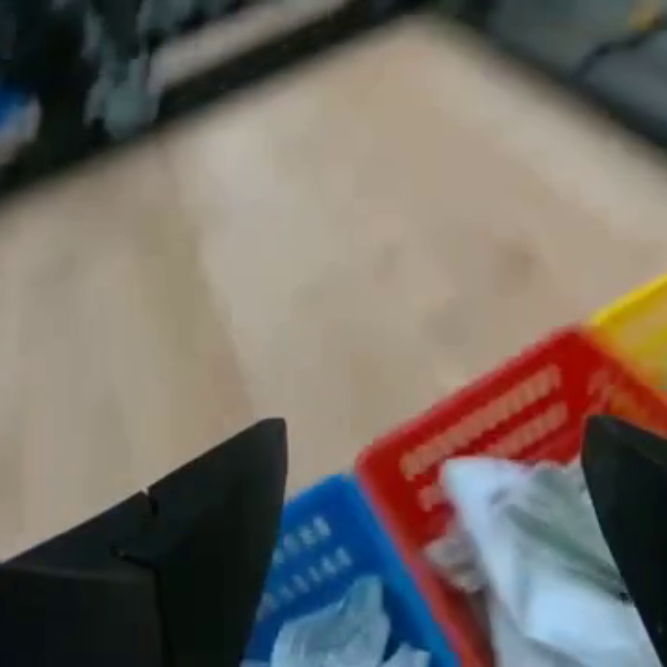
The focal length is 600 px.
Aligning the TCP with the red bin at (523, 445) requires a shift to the right.
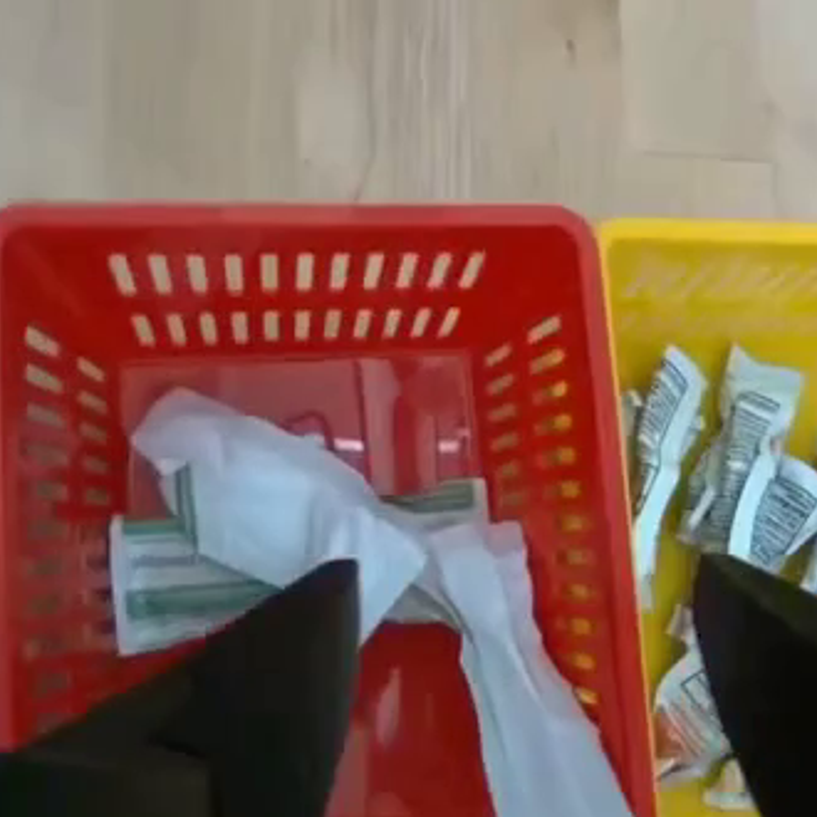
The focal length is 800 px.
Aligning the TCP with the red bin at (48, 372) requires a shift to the left.
